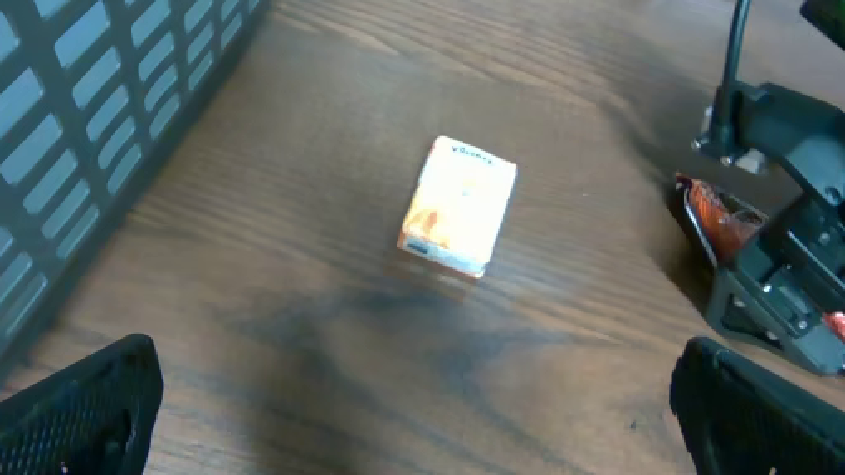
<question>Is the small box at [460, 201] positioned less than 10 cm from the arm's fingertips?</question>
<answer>no</answer>
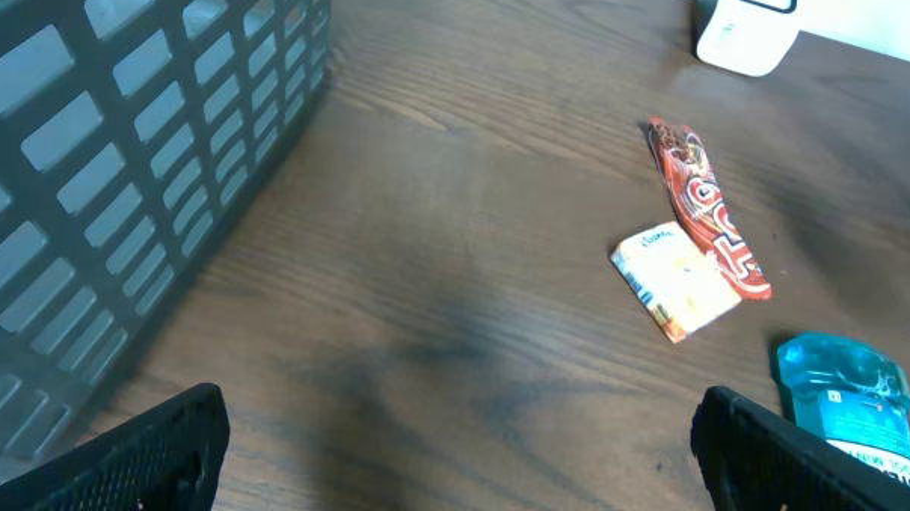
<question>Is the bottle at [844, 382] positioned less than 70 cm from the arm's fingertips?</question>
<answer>yes</answer>
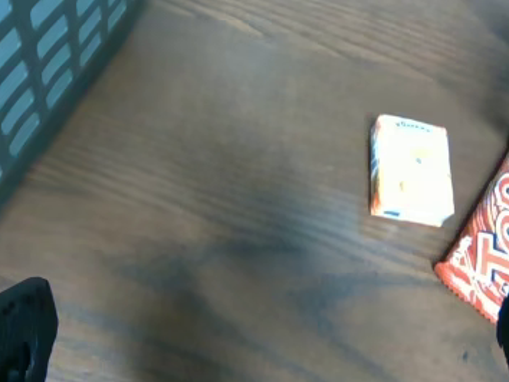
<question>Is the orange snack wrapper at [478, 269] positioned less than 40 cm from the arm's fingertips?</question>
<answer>yes</answer>
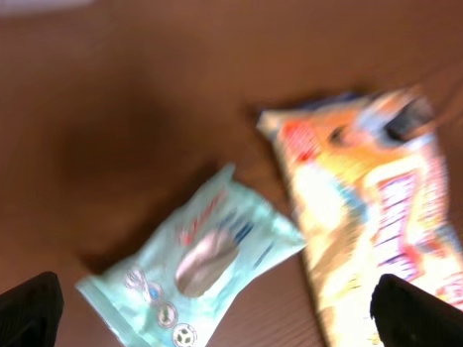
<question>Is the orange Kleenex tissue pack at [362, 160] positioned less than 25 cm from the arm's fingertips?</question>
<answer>yes</answer>
